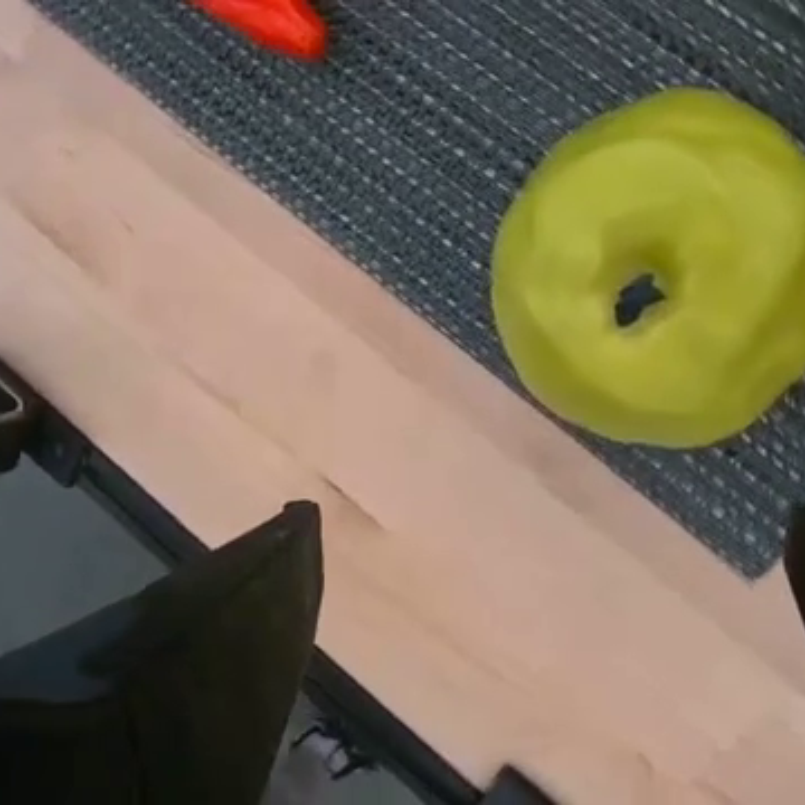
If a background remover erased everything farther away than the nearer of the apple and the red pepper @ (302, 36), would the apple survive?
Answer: Yes.
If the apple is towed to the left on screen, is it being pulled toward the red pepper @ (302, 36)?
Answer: Yes.
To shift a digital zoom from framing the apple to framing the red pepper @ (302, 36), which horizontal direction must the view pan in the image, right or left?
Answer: Left.
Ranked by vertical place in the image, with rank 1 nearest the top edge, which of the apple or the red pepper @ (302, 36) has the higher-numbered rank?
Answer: The apple.
